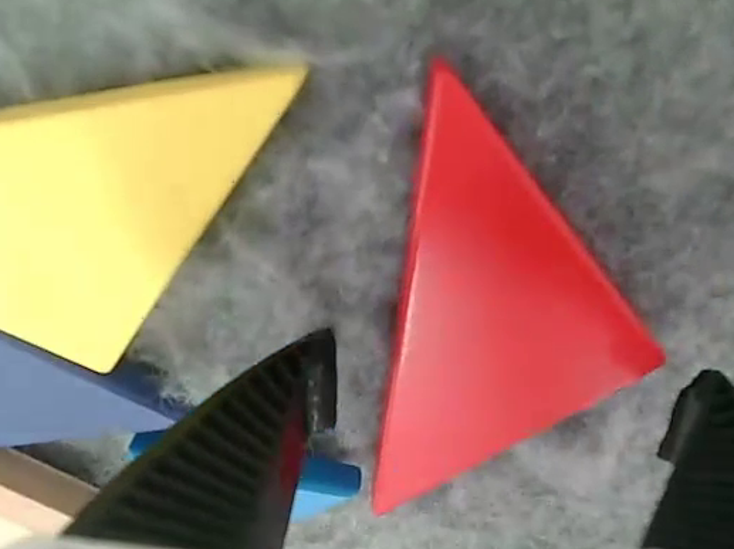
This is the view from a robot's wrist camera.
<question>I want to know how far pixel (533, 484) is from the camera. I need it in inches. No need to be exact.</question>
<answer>6 in</answer>
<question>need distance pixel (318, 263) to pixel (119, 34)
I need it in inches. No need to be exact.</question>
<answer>2 in</answer>
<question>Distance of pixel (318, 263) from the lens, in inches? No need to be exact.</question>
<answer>5 in</answer>
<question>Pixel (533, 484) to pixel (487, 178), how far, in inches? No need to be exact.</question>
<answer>3 in</answer>
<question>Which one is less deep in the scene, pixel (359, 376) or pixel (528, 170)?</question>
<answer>pixel (528, 170)</answer>
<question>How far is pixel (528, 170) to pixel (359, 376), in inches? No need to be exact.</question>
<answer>2 in</answer>
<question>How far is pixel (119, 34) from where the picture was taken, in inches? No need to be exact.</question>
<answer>4 in</answer>
